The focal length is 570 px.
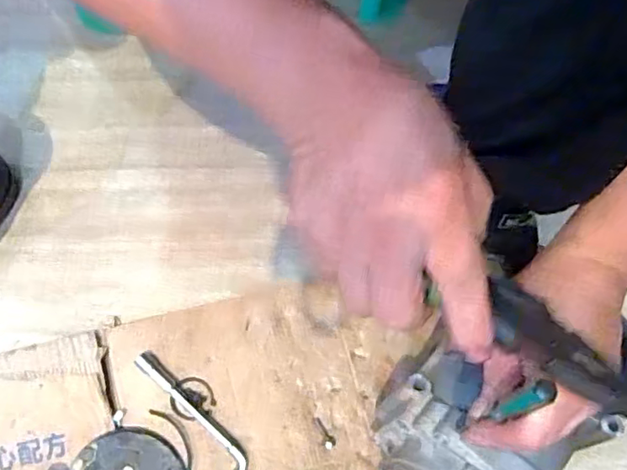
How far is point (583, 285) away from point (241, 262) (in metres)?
0.31

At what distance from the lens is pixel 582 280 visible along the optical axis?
33.6cm

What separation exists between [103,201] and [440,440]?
38.7 cm

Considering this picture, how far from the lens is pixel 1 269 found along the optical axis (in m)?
0.52

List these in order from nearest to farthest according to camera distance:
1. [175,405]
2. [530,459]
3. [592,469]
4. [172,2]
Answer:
1. [172,2]
2. [530,459]
3. [175,405]
4. [592,469]

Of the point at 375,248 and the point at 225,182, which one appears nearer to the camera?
the point at 375,248

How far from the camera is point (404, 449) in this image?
0.43m

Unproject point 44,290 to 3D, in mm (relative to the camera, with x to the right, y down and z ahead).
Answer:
(-260, 53, 520)

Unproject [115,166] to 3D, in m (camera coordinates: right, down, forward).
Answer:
(-0.204, -0.069, 0.576)

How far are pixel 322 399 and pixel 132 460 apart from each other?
17.9 centimetres

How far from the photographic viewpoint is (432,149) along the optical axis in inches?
10.34

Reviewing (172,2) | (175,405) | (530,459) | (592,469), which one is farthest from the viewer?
(592,469)

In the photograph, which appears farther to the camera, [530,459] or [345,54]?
[530,459]

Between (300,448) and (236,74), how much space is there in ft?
1.13

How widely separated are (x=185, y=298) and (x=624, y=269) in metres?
0.35

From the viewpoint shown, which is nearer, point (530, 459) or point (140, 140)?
point (530, 459)

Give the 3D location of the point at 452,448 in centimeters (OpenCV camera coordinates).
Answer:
(9.6, 14.9, 39.2)

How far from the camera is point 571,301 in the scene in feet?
1.10

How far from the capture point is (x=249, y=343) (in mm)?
519

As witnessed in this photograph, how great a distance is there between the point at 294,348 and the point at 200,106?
273 millimetres

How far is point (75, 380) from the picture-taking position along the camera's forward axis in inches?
18.81

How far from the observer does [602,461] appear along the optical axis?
1.805 ft

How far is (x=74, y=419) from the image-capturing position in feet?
1.54
